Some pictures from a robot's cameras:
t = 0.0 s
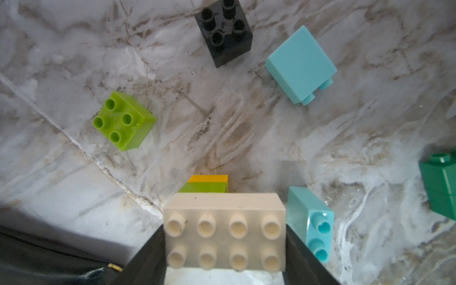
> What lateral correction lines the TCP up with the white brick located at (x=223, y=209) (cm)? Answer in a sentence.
The left/right gap between the gripper fingers and the white brick located at (x=223, y=209) measures 0.1 cm left.
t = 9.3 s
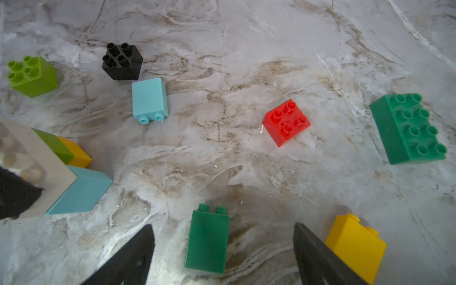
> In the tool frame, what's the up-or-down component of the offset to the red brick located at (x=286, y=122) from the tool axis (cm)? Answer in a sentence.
Looking through the wrist camera, the vertical separation between the gripper's forward line and the red brick located at (x=286, y=122) is 3.4 cm up.
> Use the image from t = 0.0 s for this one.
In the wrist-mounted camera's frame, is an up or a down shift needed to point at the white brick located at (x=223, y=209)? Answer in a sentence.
To point right at the white brick located at (x=223, y=209), the image-frame shift for the gripper is up.
